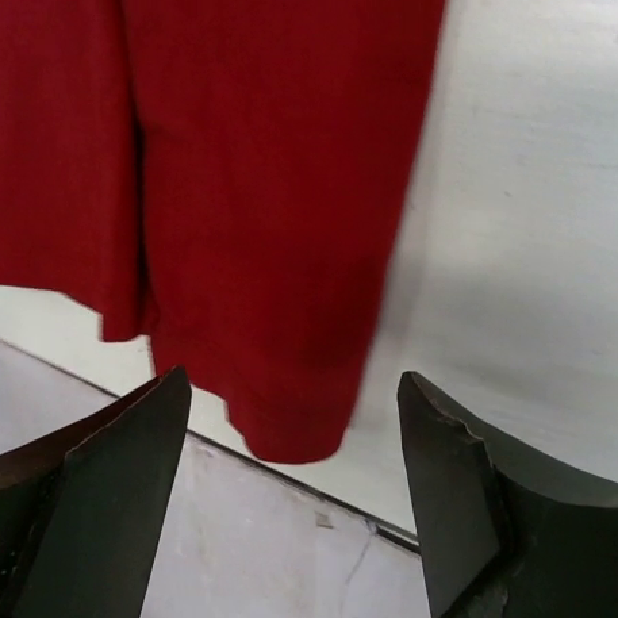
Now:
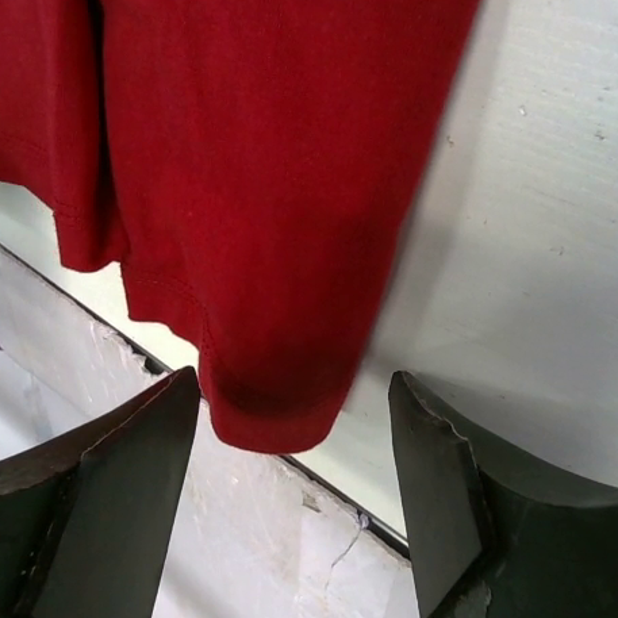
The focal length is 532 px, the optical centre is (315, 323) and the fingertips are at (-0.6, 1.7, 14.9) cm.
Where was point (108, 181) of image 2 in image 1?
[144, 269]
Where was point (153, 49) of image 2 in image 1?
[189, 162]
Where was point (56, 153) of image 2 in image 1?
[105, 249]
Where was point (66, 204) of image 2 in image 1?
[113, 288]
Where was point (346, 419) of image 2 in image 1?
[354, 435]
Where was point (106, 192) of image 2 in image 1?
[142, 278]
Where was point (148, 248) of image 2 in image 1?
[177, 314]
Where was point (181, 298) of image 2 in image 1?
[206, 353]
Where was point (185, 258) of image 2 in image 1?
[211, 318]
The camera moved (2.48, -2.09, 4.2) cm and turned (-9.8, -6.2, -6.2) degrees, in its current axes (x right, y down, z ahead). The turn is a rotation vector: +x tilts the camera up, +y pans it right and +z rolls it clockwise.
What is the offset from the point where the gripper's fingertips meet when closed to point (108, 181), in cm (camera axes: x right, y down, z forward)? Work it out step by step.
In image 1: (144, 269)
Lens distortion: small
With the camera's turn undone = (144, 269) rotated by (9.8, 6.2, 6.2) degrees = (213, 162)
Parallax in x = 213 - 108 = 105 px
Pixels from centre = 213 - 315 = -102 px
Depth = (focal length * move right - pixels from centre * move ahead) / parallax = (532 * 2.48 - (-102) * 4.2) / 105 = (1319.36 - (-428.4)) / 105 = 1747.76 / 105 = 16.6 cm
Right of the camera = (x - centre x) * depth / focal length = (108 - 315) * 16.6 / 532 = -6.5 cm
Down from the camera = (y - centre y) * depth / focal length = (181 - 323) * 16.6 / 532 = -4.4 cm
Offset = (right, down, depth) - fingertips = (-6.5, -4.4, 16.6) - (-0.6, 1.7, 14.9) = (-5.9, -6.1, 1.7) cm
Between the fingers? no
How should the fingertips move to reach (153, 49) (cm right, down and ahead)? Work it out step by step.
In image 1: (189, 162)
Lens distortion: small
With the camera's turn undone = (189, 162) rotated by (9.8, 6.2, 6.2) degrees = (266, 50)
Parallax in x = 266 - 153 = 113 px
Pixels from centre = 266 - 315 = -49 px
Depth = (focal length * move right - pixels from centre * move ahead) / parallax = (532 * 2.48 - (-49) * 4.2) / 113 = (1319.36 - (-205.8)) / 113 = 1525.16 / 113 = 13.5 cm
Right of the camera = (x - centre x) * depth / focal length = (153 - 315) * 13.5 / 532 = -4.1 cm
Down from the camera = (y - centre y) * depth / focal length = (49 - 323) * 13.5 / 532 = -7.0 cm
Offset = (right, down, depth) - fingertips = (-4.1, -7.0, 13.5) - (-0.6, 1.7, 14.9) = (-3.5, -8.7, -1.4) cm
Between the fingers? no
